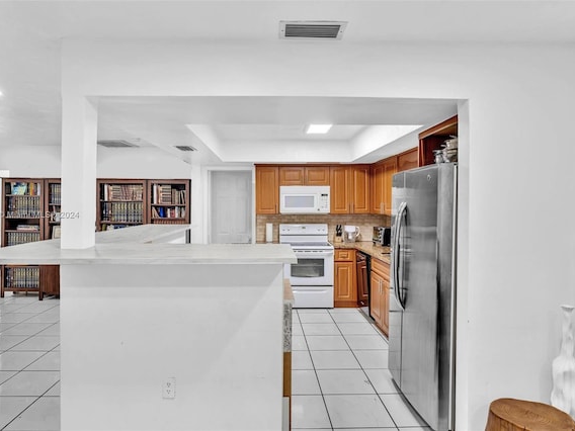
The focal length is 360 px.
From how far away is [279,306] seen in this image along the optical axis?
2162 mm

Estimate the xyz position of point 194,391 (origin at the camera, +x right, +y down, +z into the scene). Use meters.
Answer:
(-0.56, 1.05, 2.16)

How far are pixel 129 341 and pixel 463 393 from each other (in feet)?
6.53

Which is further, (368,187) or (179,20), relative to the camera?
(368,187)

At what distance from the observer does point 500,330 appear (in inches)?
85.2

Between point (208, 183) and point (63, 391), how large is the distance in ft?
14.0

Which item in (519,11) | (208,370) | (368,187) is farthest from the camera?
(368,187)

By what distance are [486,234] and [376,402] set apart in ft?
5.03

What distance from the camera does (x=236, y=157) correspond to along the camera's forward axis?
5.33 meters

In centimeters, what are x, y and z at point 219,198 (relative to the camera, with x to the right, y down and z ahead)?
(-119, -29, 629)

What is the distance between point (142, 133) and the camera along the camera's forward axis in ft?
10.6

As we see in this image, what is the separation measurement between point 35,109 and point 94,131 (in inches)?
82.5

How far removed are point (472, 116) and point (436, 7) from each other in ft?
2.20

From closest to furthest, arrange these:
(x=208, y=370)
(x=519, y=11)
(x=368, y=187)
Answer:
(x=519, y=11) → (x=208, y=370) → (x=368, y=187)

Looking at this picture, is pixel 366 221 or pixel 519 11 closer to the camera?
pixel 519 11

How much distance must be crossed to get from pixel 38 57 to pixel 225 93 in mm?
1278

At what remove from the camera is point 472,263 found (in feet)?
7.08

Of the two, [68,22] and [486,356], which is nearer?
[68,22]

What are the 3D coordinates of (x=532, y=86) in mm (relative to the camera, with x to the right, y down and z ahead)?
(1418, -748, 2166)

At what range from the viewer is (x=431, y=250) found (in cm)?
241

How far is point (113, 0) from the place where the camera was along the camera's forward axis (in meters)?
1.64

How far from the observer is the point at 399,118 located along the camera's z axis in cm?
257

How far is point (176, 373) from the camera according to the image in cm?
215
